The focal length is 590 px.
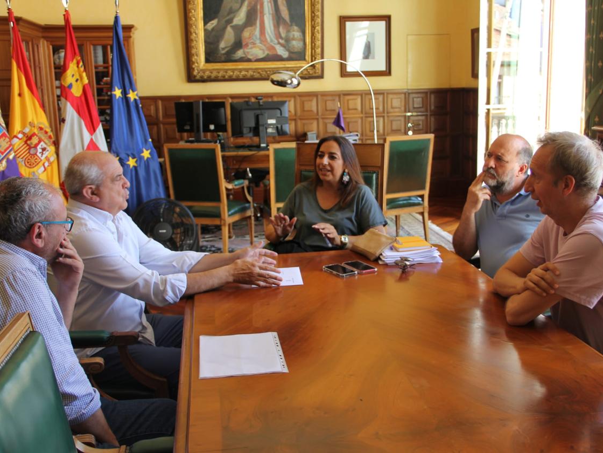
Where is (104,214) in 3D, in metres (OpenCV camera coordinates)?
(-0.72, -0.04, 2.14)

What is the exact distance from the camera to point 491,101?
19.5 feet

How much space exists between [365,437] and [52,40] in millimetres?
6572

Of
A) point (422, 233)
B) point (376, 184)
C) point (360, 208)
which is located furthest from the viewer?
point (422, 233)

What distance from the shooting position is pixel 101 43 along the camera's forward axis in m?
6.60

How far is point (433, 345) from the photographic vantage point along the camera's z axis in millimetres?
1581

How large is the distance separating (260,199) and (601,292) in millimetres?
5995

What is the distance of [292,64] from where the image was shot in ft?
23.7

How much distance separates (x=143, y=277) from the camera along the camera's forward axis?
6.66 feet

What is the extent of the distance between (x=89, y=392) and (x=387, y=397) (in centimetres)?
74

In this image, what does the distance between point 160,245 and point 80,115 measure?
2.81m

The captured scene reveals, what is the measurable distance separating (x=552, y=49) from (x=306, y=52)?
2903mm

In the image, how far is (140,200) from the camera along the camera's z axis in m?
4.94

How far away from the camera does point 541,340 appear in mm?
1605

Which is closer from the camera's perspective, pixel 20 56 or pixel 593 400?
pixel 593 400

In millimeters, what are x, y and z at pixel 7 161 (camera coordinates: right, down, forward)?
(-2161, -477, 4295)

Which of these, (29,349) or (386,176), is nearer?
(29,349)

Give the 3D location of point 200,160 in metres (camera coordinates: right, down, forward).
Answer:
(-0.80, -0.52, 4.63)

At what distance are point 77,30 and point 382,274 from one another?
5.60 meters

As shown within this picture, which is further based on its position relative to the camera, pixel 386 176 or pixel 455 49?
pixel 455 49

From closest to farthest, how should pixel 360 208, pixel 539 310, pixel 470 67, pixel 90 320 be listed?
1. pixel 539 310
2. pixel 90 320
3. pixel 360 208
4. pixel 470 67

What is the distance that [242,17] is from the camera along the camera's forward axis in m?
6.99

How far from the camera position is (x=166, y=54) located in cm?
703
